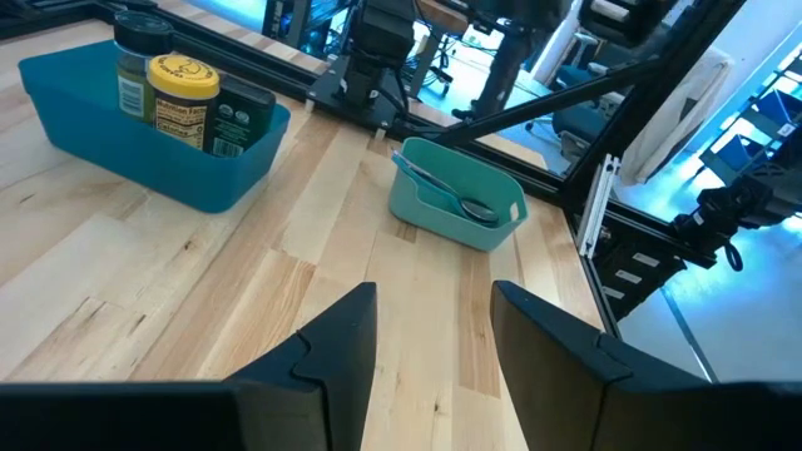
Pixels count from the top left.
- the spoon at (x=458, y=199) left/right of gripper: right
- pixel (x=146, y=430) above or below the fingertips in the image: below
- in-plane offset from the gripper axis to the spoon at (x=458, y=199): right by 53 millimetres, then down by 76 millimetres
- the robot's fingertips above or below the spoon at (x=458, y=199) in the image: below
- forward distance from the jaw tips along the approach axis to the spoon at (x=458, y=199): 370 millimetres
